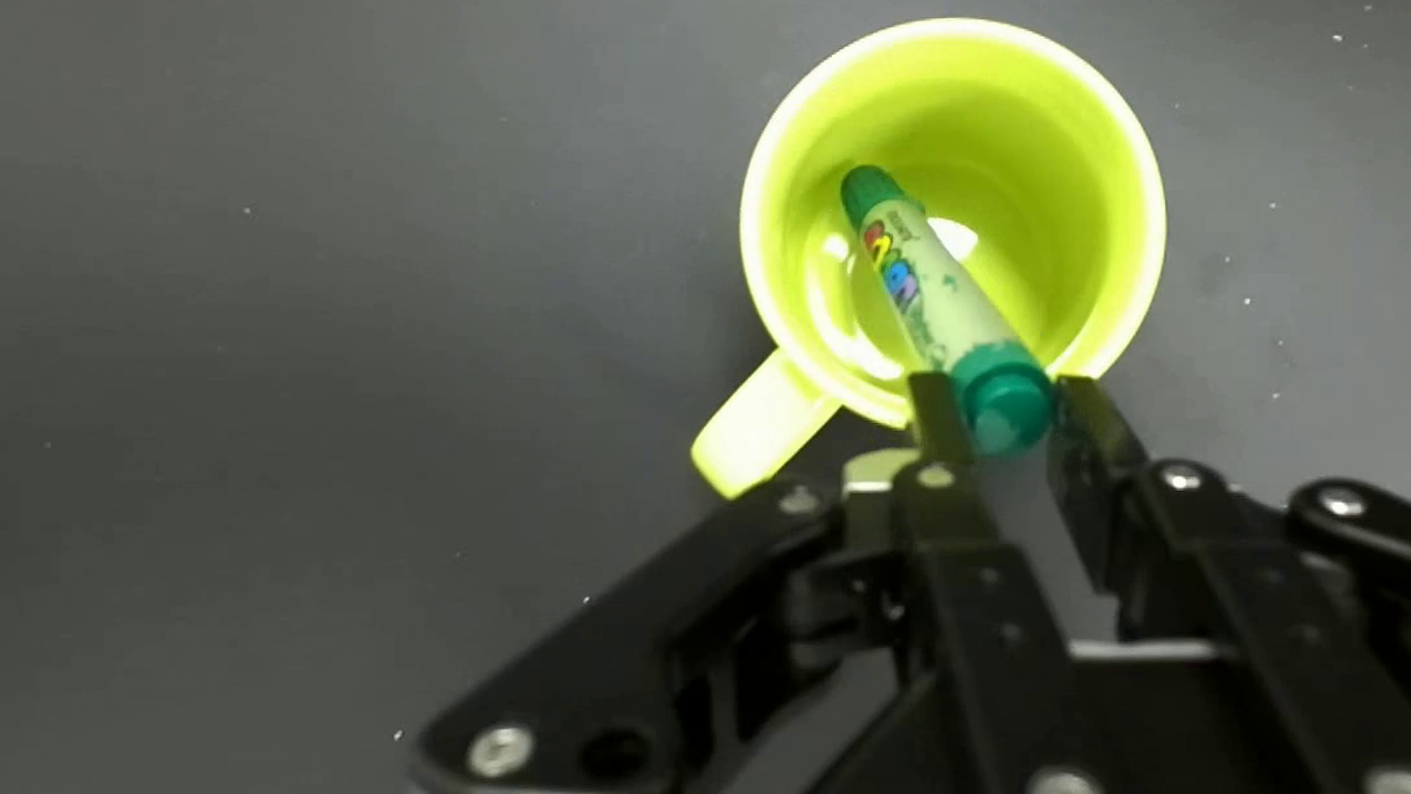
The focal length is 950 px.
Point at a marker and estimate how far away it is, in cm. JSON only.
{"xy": [940, 292], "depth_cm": 20.1}
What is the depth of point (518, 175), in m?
0.296
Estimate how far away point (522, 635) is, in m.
0.287
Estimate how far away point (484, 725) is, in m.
0.084
